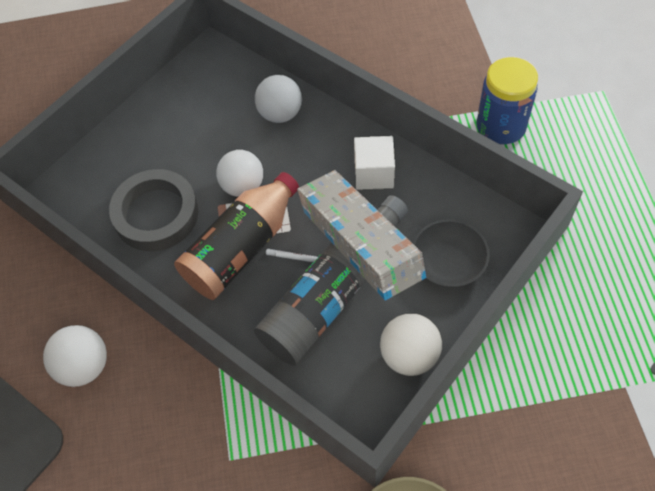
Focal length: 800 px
Prompt: Can you measure the bottle near (316, 298) to the ball near (239, 172) (cm)?
Response: Approx. 20.1 cm.

Prompt: Can you tell how far the ball near (239, 172) is from the camera (cm)?
Response: Approx. 97.4 cm.

Prompt: does the bottle near (316, 298) sit further than 45 cm away from the lens
Yes or no?
Response: Yes.

